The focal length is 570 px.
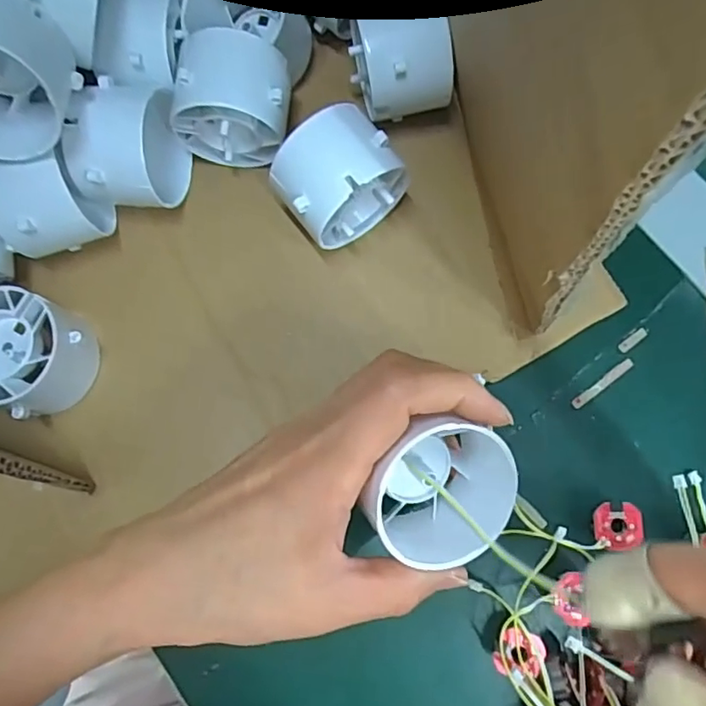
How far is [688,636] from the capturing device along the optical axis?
128 millimetres

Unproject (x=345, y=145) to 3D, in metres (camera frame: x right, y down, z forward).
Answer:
(-0.003, -0.080, 0.220)

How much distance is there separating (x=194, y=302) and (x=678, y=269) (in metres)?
0.225

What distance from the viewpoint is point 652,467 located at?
25.2cm

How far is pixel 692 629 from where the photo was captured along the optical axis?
0.420ft

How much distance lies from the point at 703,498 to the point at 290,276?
207 millimetres

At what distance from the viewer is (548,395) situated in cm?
25.9

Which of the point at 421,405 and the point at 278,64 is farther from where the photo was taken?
the point at 278,64

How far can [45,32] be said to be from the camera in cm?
21.1

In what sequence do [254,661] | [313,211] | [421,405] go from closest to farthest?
[421,405] < [313,211] < [254,661]

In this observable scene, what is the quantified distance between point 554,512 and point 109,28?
0.280 m

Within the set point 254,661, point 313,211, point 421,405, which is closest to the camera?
point 421,405

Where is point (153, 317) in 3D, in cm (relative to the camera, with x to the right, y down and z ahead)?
(-9.3, -1.6, 26.7)

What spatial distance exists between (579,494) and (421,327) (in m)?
0.102

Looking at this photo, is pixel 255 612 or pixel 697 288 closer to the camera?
pixel 255 612

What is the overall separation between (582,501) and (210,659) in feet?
0.584

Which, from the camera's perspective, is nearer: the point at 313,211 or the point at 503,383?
the point at 313,211

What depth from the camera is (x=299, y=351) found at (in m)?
0.259

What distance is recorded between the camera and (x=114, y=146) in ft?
0.745

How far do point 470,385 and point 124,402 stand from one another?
0.165 metres

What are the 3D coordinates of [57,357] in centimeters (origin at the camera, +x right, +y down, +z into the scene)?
(-11.8, 0.2, 22.8)

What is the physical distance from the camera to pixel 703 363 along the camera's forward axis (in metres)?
0.258

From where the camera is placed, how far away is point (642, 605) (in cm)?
12.4
